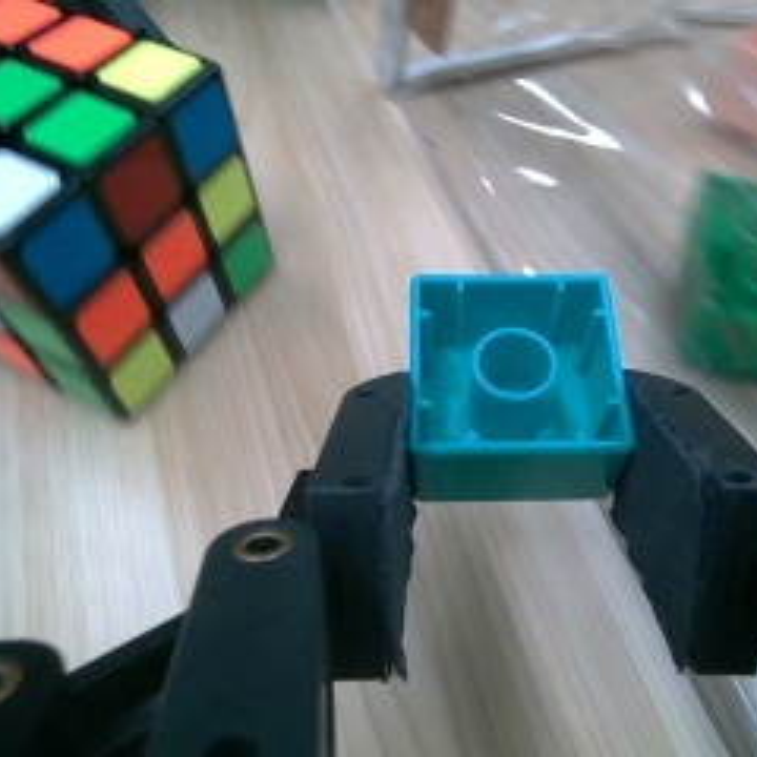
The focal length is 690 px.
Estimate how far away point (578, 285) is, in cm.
9.5
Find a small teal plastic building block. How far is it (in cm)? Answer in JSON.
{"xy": [518, 402], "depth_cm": 9.1}
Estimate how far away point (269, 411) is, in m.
0.157
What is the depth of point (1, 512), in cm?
14.1
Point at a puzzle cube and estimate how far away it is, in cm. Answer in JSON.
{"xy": [20, 159], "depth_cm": 11.6}
